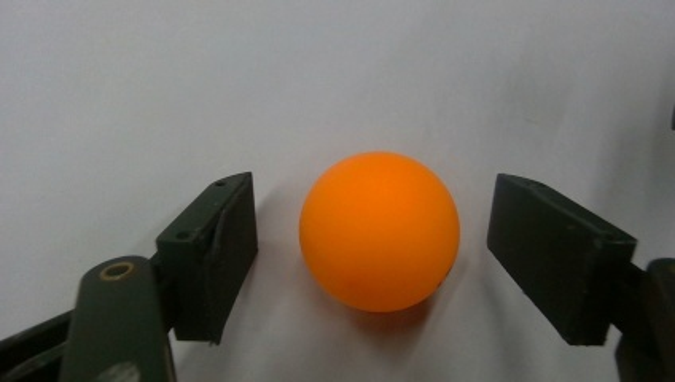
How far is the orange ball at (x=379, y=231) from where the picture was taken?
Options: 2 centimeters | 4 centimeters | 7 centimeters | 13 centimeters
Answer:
7 centimeters
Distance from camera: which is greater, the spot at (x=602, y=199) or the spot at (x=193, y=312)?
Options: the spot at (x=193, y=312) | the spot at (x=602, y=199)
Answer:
the spot at (x=602, y=199)
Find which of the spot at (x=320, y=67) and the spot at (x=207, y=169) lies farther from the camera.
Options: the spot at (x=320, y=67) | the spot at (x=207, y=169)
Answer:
the spot at (x=320, y=67)
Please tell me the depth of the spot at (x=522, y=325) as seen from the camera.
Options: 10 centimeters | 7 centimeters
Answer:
10 centimeters
